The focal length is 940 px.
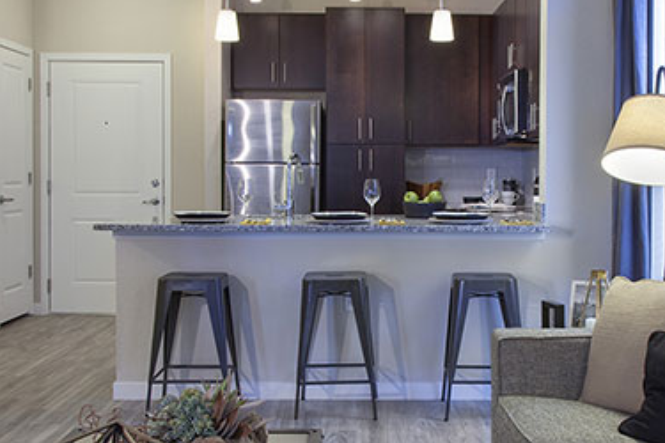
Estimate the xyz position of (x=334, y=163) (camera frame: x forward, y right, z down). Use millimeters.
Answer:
(7346, 23, -443)

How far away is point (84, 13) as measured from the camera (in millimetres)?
7860

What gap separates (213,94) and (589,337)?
4874 millimetres

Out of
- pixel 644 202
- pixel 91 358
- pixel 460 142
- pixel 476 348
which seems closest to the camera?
pixel 644 202

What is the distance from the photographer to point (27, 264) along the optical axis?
779 cm

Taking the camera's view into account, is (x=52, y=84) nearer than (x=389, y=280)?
No

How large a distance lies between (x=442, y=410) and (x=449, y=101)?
327 centimetres

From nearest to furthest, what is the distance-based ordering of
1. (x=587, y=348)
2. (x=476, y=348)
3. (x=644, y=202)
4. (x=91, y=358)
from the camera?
(x=587, y=348)
(x=644, y=202)
(x=476, y=348)
(x=91, y=358)

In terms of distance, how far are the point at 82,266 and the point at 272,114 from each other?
2103mm

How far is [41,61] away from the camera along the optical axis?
310 inches

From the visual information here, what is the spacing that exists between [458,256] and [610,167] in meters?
1.80

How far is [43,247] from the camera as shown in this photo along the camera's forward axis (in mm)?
7900

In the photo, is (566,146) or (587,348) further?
(566,146)

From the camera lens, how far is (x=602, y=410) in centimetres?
277

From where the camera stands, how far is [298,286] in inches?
196

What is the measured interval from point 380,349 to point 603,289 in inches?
61.7

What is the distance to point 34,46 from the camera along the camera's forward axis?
25.9 ft

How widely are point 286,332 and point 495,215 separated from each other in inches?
60.8

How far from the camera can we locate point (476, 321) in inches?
194

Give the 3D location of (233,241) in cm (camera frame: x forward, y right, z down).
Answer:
(501, -51, 11)

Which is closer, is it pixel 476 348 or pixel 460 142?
pixel 476 348

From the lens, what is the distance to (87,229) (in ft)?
25.9

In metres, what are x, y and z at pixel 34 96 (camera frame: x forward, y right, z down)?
(7.86, -2.35, -0.99)
